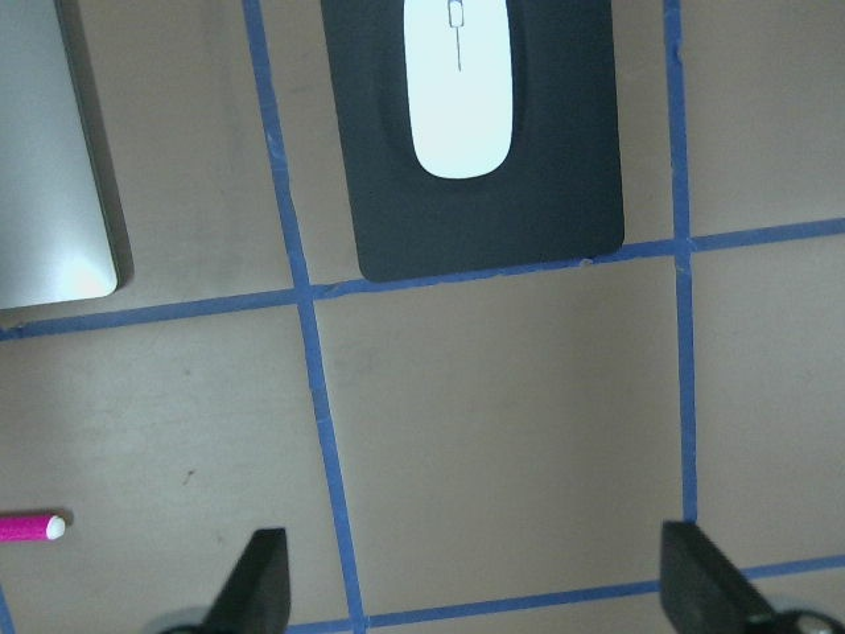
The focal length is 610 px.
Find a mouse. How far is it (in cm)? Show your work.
Location: (458, 73)
Endpoints: (408, 91), (512, 84)
Size in the image = √((512 - 408)² + (91 - 84)²) = 104 px
True size ≈ 5.9 cm
Distance = focal length · true size / size in the image = 610 · 5.9 / 104 = 34.6 cm
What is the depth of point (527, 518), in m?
0.422
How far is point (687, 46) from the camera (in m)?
0.359
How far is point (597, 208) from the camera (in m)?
0.377
